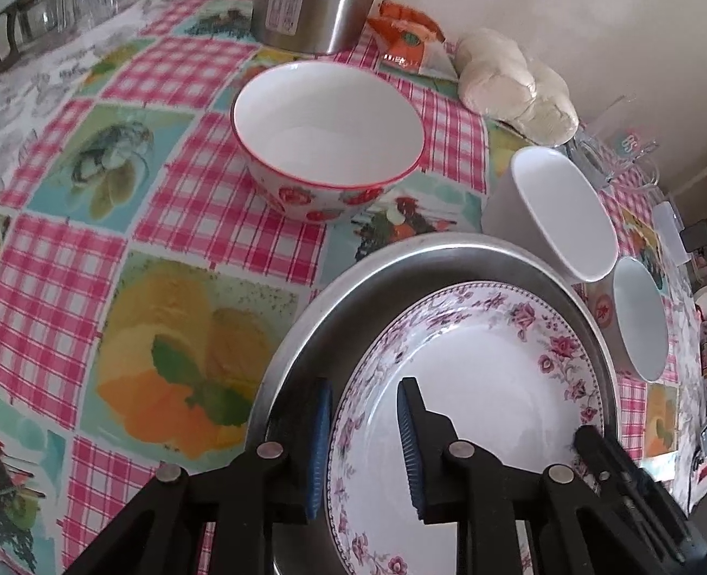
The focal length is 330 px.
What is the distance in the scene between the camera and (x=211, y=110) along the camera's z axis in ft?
0.738

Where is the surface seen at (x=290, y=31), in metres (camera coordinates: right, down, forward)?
(-0.064, -0.256, 0.256)

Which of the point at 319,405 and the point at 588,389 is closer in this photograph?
the point at 319,405

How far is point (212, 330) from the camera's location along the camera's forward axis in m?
0.174

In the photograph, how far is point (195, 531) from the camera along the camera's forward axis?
2.26 inches

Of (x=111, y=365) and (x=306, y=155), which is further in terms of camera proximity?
(x=306, y=155)

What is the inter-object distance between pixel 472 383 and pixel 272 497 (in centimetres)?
13.2

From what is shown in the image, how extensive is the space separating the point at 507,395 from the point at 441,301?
3.06 inches

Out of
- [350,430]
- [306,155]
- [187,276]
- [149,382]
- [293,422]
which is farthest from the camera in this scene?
[306,155]

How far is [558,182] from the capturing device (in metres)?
0.232

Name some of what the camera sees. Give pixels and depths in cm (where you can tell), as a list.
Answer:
- wide metal tray (341, 320): 12.7 cm
- checked bench (65, 282)
- strawberry bowl (328, 147): 23.0 cm
- floral plate (482, 391): 16.8 cm

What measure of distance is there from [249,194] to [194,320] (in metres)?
0.090

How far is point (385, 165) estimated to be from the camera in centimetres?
20.6

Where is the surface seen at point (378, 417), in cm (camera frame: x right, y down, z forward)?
(1.1, 6.1, 14.7)

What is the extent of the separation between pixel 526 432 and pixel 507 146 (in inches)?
10.78

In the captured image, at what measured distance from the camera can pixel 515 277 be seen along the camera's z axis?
0.167m

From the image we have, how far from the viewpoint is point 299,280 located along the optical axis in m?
0.197

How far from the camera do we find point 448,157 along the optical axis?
268mm
